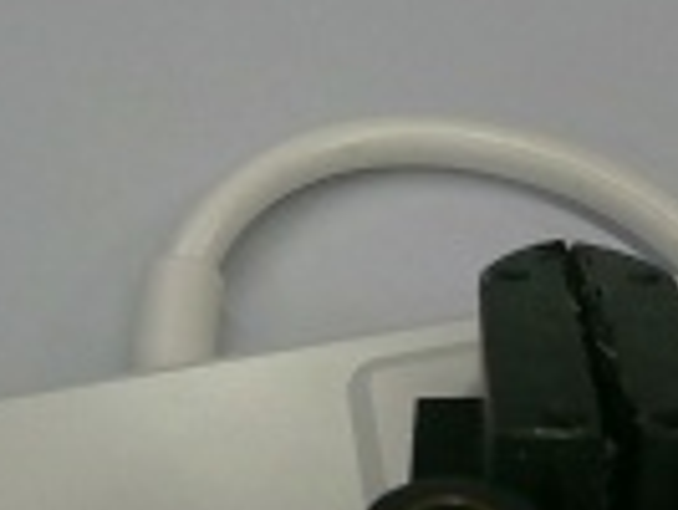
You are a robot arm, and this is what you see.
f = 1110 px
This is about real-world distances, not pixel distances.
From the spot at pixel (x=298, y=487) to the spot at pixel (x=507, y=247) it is 2 inches.
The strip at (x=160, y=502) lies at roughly 4 inches from the camera.
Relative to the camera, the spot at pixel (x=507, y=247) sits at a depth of 6 inches.
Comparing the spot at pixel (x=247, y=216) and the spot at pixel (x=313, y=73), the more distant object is the spot at pixel (x=313, y=73).
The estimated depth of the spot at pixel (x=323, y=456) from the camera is 4 inches.
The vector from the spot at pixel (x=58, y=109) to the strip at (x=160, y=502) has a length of 3 inches.
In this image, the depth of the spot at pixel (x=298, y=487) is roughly 4 inches.
